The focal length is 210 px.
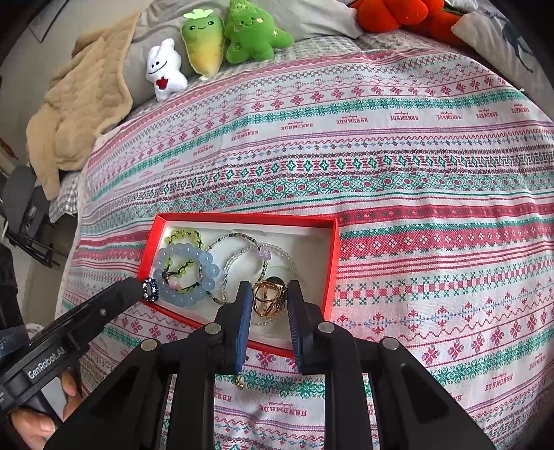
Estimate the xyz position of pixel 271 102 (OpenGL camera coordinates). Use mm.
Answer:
(0, 198, -277)

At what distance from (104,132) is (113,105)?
147mm

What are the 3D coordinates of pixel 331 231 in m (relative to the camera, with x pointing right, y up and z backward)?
(0.044, 0.002, -0.153)

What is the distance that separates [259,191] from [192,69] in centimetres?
52.6

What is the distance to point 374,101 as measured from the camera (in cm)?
22.5

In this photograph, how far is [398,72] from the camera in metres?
0.219

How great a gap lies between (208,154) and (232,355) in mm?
293

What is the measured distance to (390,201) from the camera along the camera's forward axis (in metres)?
0.183

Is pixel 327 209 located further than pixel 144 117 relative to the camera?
No

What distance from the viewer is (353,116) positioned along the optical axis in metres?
0.237

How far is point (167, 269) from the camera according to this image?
19.6cm

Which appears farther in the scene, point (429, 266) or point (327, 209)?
point (327, 209)

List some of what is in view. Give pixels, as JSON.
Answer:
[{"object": "thin beaded strands", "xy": [242, 256]}]

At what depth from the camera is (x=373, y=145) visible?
0.720ft

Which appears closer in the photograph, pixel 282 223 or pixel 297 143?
pixel 282 223

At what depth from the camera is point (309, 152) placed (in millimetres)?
239

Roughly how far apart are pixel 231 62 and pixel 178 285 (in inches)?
21.47

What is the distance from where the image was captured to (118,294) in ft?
0.358
